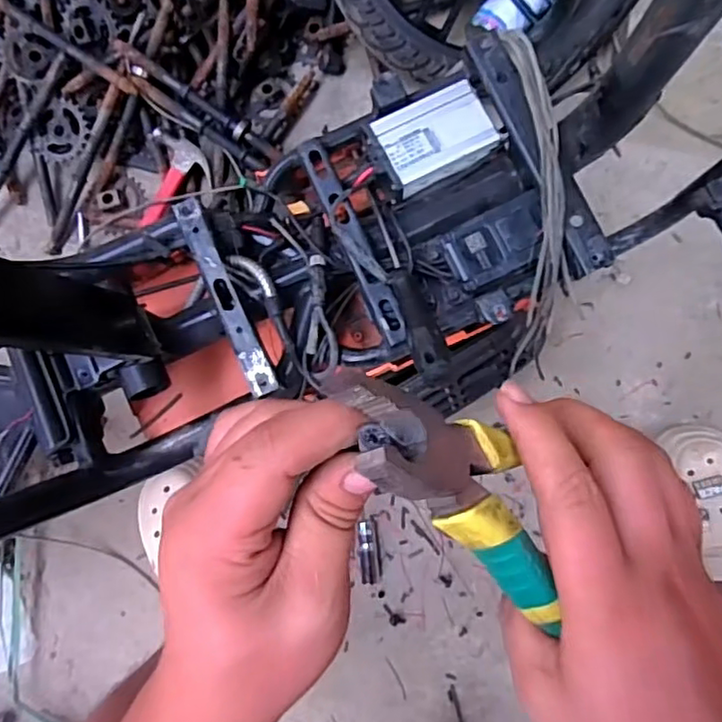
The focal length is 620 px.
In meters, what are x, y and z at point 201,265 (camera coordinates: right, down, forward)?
(-0.140, -0.084, 0.548)

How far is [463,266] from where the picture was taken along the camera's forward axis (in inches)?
21.38

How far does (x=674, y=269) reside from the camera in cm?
82.6

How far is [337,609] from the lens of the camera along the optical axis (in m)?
0.21

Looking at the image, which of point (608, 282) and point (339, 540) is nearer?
point (339, 540)

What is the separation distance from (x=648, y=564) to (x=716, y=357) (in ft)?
2.30

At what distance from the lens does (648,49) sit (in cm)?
41.6

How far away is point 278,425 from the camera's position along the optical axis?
0.650 feet

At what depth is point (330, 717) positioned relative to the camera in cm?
80.4

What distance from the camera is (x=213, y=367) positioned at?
0.65 metres

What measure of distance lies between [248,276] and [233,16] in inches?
19.82

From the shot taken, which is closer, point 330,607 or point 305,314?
point 330,607

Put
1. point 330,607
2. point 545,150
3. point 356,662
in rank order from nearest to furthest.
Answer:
1. point 330,607
2. point 545,150
3. point 356,662

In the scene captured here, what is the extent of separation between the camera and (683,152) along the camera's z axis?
836 millimetres

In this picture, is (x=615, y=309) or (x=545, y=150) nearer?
(x=545, y=150)

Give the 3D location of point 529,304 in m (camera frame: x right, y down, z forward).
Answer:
(0.146, -0.049, 0.540)

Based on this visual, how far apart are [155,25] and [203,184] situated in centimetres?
21.4

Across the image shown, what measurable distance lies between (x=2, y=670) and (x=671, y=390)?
0.97 m

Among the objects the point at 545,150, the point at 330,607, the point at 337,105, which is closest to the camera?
the point at 330,607

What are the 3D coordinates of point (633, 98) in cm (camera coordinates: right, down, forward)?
(20.6, -19.8, 47.0)

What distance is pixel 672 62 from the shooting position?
425 mm

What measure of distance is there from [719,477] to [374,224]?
506 millimetres

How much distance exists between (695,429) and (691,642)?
0.65m
